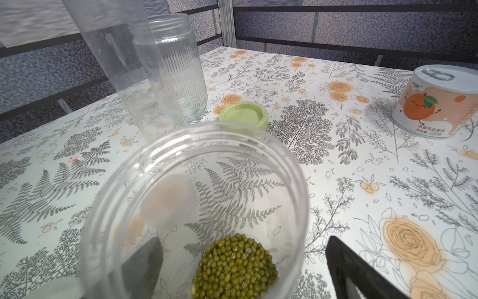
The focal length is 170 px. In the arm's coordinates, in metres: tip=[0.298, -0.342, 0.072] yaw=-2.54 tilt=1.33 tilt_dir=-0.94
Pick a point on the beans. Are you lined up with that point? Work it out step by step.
Beans: at (235, 264)
Spot straight below the gripper: (247, 268)
Gap right in the image ≈ -0.008 m
Gap up in the image ≈ 0.002 m
Image right, in the arm's axes = (cos(yaw), sin(yaw)) = (cos(-2.54), sin(-2.54)) = (-0.824, -0.566)
Image up, in the arm's axes = (-sin(yaw), cos(yaw)) = (0.566, -0.824)
Move = gap right × image right + gap up × image up = -0.008 × (-0.824, -0.566) + 0.002 × (0.566, -0.824) = (0.008, 0.003) m
Target = tip + move = (0.298, -0.342) + (0.008, 0.003) = (0.306, -0.339) m
Length of the move = √(0.008² + 0.003²) = 0.009 m
Lined up (within 0.02 m)? 0.009 < 0.02, so yes
